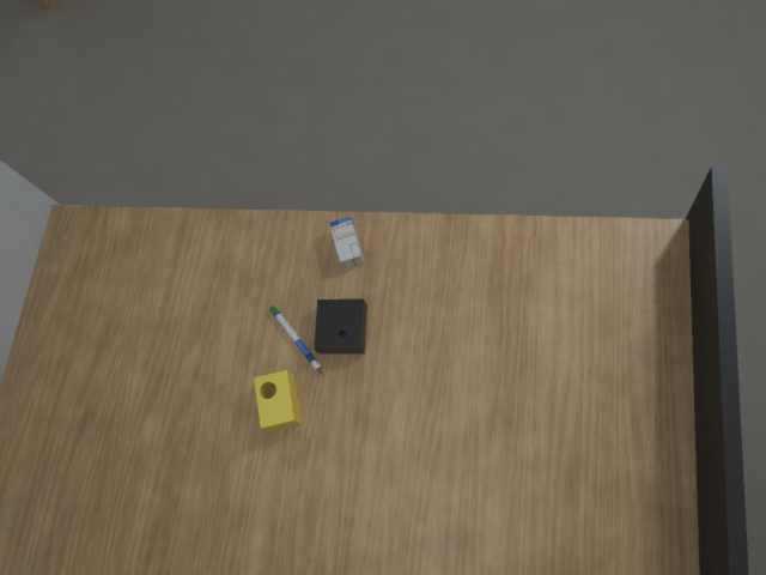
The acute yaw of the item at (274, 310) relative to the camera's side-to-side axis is 52 degrees.
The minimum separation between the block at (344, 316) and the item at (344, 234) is 6.2 centimetres.
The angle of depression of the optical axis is 67 degrees.
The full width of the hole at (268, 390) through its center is 2.7 centimetres.
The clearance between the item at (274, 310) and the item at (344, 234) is 12.5 centimetres.
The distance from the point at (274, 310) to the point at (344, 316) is 12.6 centimetres.
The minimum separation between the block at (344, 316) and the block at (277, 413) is 5.1 centimetres.
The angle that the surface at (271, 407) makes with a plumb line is 90 degrees.
